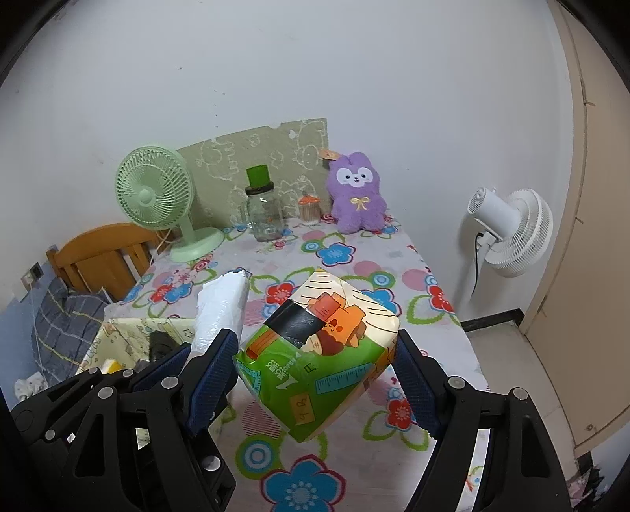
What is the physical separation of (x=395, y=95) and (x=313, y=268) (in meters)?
0.520

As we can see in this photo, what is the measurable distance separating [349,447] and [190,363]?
0.693 ft

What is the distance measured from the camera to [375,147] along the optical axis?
1.966 ft

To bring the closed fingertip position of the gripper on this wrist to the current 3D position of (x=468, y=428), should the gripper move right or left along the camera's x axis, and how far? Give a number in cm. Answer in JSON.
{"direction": "right", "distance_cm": 4.3}

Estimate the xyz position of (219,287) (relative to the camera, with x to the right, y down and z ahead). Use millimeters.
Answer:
(-61, 11, 151)

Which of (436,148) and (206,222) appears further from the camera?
(206,222)

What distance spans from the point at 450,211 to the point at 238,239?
2.216 feet

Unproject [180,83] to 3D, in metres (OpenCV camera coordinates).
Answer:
(-0.379, -0.533, 0.460)

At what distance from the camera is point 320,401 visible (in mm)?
89

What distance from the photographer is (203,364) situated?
82mm

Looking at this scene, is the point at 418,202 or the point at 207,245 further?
the point at 418,202

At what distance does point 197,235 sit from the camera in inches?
25.96

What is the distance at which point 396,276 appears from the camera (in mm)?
427

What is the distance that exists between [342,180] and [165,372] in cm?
55.9

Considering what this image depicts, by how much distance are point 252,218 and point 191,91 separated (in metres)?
0.435

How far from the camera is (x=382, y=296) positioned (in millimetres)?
389

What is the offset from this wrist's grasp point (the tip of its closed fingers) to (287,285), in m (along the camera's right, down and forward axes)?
(-0.049, -0.008, 0.316)

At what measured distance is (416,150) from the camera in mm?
596

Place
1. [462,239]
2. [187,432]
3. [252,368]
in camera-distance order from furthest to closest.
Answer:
[462,239] > [252,368] > [187,432]

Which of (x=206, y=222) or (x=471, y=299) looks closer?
(x=206, y=222)

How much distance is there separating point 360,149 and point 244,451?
699 mm

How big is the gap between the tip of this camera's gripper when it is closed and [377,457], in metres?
0.179

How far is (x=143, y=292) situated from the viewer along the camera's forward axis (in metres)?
0.491

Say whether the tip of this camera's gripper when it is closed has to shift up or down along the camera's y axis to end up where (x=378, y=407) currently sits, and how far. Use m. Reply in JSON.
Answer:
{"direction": "down", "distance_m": 0.120}

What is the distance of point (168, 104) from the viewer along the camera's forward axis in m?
0.493

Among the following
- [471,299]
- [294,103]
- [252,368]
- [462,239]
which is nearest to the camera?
[252,368]

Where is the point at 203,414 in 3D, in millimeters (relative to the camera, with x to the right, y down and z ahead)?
(-38, 50, 67)
